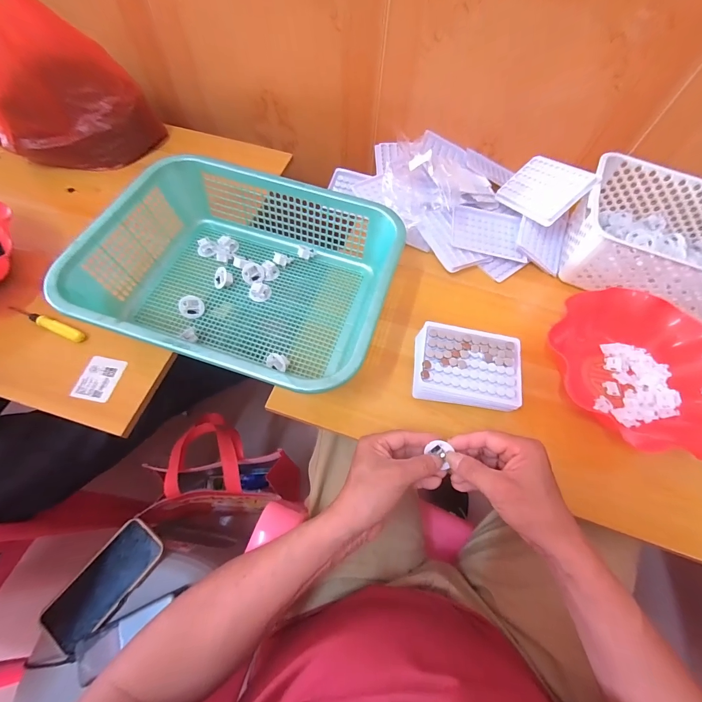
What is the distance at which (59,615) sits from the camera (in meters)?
0.48

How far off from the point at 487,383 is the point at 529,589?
257mm

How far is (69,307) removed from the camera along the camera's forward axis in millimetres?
380

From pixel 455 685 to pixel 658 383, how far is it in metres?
0.46

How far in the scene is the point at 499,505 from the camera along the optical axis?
0.990ft

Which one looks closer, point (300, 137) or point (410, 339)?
point (410, 339)

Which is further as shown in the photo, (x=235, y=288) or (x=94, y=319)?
(x=235, y=288)

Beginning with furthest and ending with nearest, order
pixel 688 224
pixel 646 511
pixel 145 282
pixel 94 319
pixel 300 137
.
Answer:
pixel 300 137 → pixel 688 224 → pixel 145 282 → pixel 646 511 → pixel 94 319

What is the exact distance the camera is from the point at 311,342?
18.81 inches

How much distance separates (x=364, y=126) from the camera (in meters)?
0.67

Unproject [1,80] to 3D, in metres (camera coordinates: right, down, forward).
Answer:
(-0.519, -0.403, 0.488)

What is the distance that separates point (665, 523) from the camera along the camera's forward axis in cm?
40.3

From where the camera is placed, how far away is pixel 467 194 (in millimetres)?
581

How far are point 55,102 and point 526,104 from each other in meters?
0.78

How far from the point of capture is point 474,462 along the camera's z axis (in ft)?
1.10

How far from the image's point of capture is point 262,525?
373 millimetres

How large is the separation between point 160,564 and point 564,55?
1008 mm

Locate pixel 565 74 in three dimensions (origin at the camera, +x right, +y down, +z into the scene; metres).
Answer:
(0.336, -0.433, 0.515)

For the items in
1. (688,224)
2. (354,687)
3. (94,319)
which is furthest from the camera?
(688,224)

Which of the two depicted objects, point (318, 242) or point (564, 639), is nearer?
point (564, 639)

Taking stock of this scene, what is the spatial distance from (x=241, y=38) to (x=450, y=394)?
2.427 feet

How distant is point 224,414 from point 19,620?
1.896 feet

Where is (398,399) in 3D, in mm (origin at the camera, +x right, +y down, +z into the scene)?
(64, 66, 450)
